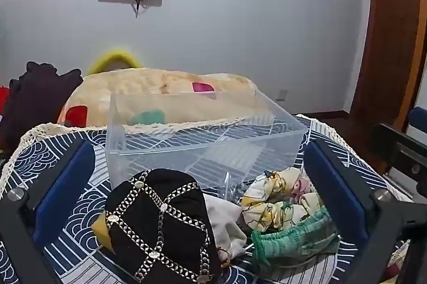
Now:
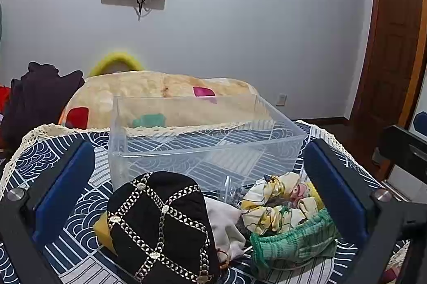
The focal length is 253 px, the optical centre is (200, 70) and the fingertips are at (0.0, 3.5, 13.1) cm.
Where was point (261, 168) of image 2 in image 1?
[261, 164]
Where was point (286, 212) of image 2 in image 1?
[287, 208]
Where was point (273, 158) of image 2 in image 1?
[274, 153]
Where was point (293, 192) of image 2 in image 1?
[294, 188]
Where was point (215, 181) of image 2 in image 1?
[215, 178]
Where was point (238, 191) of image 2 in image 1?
[239, 188]
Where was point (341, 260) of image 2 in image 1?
[345, 256]
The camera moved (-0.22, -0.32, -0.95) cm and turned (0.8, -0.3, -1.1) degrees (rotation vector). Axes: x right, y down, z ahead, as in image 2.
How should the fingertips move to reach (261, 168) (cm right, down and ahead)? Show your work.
In image 1: (261, 164)
Lens distortion: too large to triangulate
Estimated depth ~ 30.4 cm
Right of the camera ~ 7.9 cm
Down from the camera ~ 12.8 cm
From the fingertips = (right, down, depth) - fingertips = (7.9, 12.8, 30.4) - (0.0, 3.5, 13.1) = (7.9, 9.3, 17.3) cm
Between the fingers? no
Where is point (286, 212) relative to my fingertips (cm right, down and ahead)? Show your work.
In image 1: (287, 208)
Lens distortion: too large to triangulate
Estimated depth ~ 21.9 cm
Right of the camera ~ 8.8 cm
Down from the camera ~ 14.6 cm
From the fingertips = (right, down, depth) - fingertips = (8.8, 14.6, 21.9) - (0.0, 3.5, 13.1) = (8.8, 11.1, 8.8) cm
Between the fingers? no
